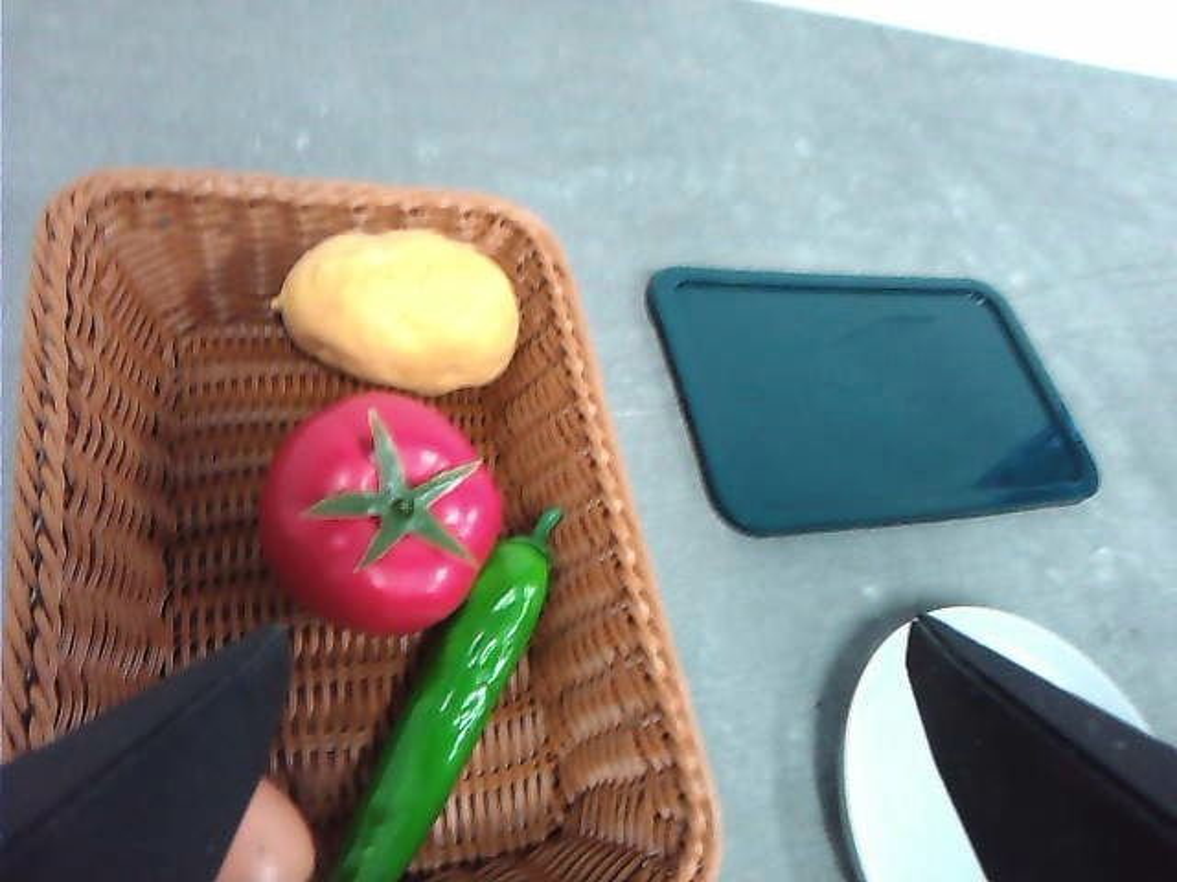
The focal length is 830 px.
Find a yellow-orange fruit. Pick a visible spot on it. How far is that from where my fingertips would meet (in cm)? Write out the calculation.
Where the fingertips would meet: pixel (609, 642), depth ≈ 12.3 cm
Yellow-orange fruit: pixel (399, 309), depth ≈ 31.8 cm
Ahead = object depth − fingertip depth = 31.8 − 12.3 = 19.5 cm
Right of the fingertips ≈ -7.8 cm
Down from the fingertips ≈ -8.0 cm
Distance = √(ahead² + right² + down²) = √(19.5² + (-7.8)² + (-8.0)²) = 22.5 cm
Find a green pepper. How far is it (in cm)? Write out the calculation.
Position in the image: (451, 706)
Opposite edges: (419, 681), (489, 718)
Size in the image = √((489 − 419)² + (718 − 681)²) = 79 px
Real size ≈ 2.7 cm
Distance = focal length × real size / size in the image = 830 × 2.7 / 79 = 28.4 cm
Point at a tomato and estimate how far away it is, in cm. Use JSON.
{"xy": [381, 513], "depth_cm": 26.5}
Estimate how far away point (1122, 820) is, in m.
0.078
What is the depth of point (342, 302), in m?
0.314
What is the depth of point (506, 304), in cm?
34.7
